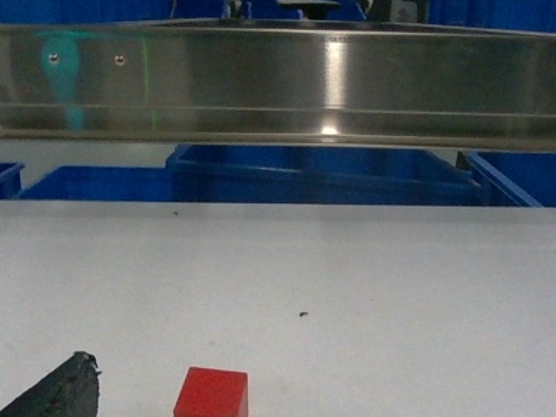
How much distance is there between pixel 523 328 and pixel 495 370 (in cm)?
5.8

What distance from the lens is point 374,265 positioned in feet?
1.644

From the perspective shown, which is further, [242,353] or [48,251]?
[48,251]

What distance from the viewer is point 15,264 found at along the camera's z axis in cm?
49.6

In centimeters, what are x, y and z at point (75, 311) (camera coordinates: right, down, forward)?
(-15.4, 7.9, 43.7)

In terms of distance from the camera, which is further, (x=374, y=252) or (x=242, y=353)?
(x=374, y=252)

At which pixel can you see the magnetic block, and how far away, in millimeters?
[212,411], 303 millimeters

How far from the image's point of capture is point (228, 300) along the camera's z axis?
1.482ft

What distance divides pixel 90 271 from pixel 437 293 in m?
0.290

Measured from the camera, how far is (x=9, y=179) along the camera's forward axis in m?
1.444

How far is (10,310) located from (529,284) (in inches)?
16.52

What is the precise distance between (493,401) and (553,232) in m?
0.260

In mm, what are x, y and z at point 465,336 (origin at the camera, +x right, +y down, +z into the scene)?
(139, 95, 417)

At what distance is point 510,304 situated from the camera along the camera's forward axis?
454 mm

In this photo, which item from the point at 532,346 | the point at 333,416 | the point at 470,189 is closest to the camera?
the point at 333,416

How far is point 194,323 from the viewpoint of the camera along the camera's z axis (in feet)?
1.399

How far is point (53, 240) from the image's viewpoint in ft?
1.742

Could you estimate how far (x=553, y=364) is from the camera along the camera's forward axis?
0.391m
